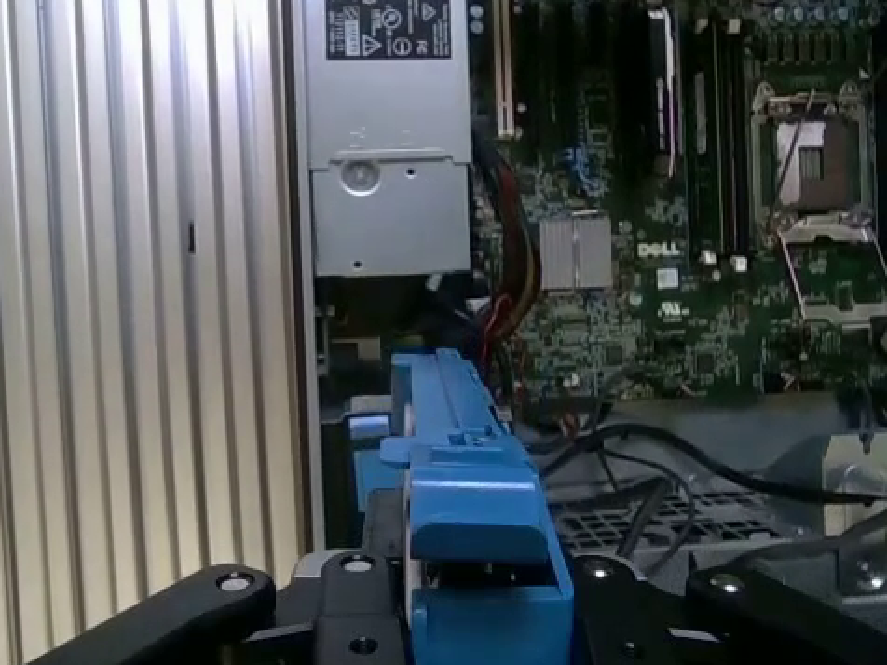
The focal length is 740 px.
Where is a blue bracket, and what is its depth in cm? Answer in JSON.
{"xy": [489, 645], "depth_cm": 10.2}
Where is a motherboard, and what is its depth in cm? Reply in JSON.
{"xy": [764, 250], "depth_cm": 45.8}
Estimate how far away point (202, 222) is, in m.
0.470
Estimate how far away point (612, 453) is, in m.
0.453
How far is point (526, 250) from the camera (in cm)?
38.2
